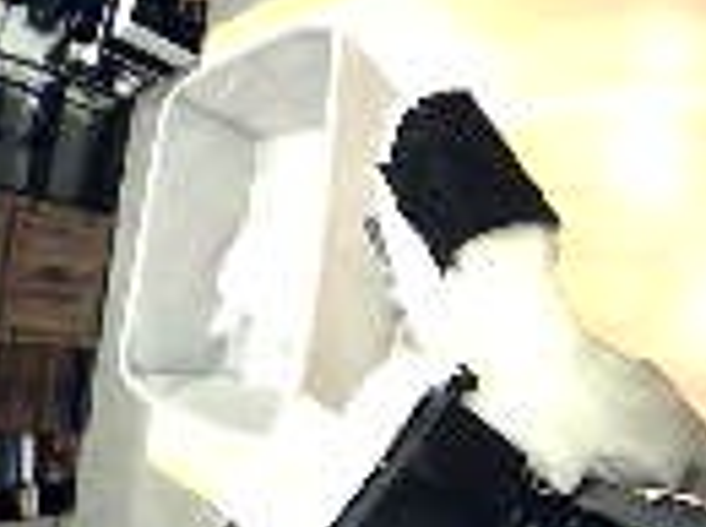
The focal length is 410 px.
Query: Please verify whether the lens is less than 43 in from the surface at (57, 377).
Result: no
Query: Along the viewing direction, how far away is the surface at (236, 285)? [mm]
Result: 425 mm
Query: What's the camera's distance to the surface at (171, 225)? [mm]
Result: 434 mm
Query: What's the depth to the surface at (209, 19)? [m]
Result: 2.053 m
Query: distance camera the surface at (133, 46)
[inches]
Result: 76.3 in
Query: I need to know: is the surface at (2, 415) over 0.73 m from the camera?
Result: yes
